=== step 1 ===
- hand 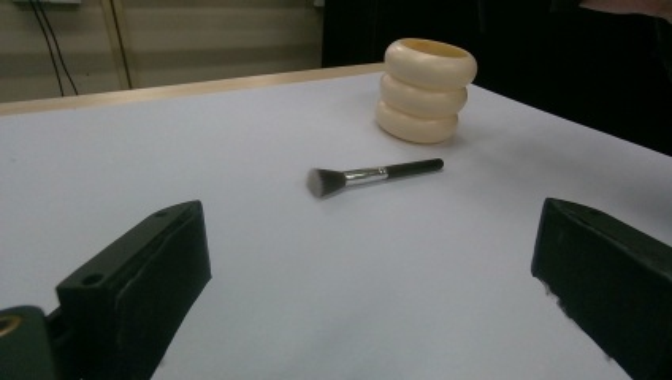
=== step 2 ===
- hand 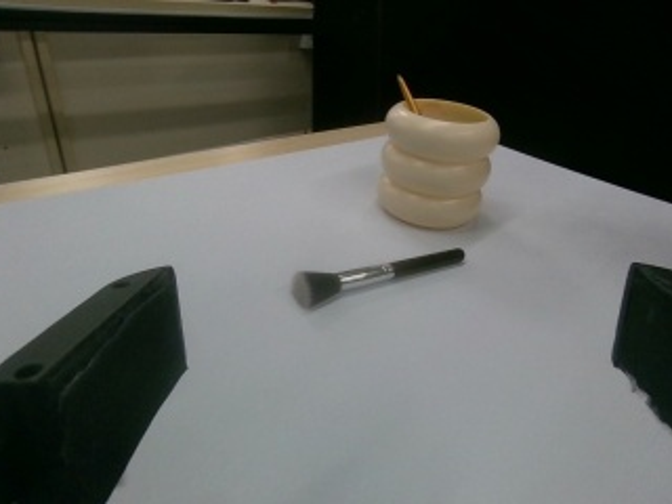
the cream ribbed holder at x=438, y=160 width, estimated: 9.3cm
